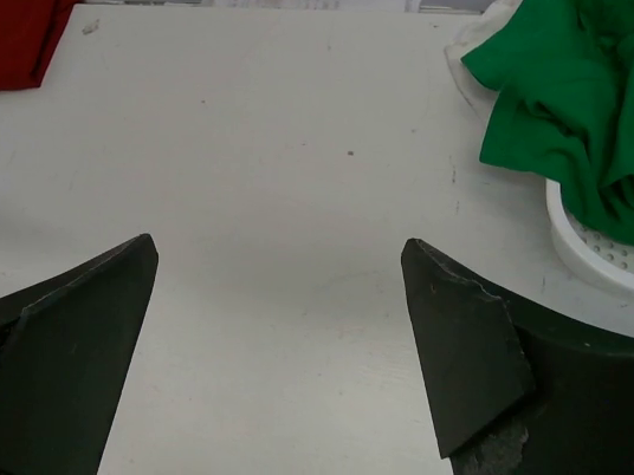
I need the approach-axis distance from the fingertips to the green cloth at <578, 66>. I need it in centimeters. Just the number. 25
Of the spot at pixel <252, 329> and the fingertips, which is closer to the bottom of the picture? the spot at pixel <252, 329>
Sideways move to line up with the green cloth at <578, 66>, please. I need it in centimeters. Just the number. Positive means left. -24
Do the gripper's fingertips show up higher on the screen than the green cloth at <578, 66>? no
